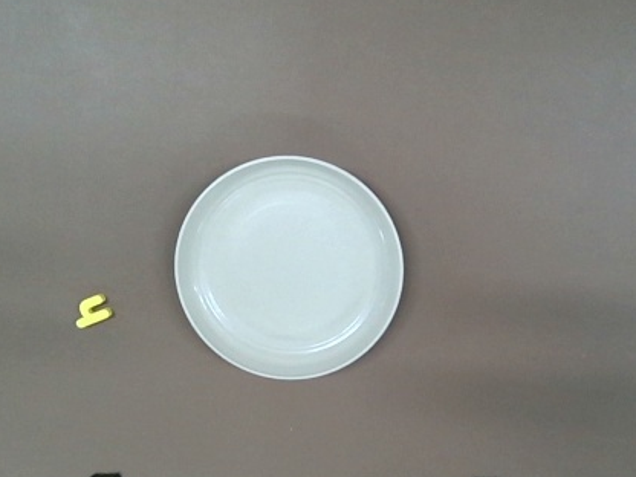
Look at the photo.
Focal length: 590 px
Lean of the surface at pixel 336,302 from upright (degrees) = 88
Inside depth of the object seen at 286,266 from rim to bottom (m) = 0.018
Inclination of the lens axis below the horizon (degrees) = 81
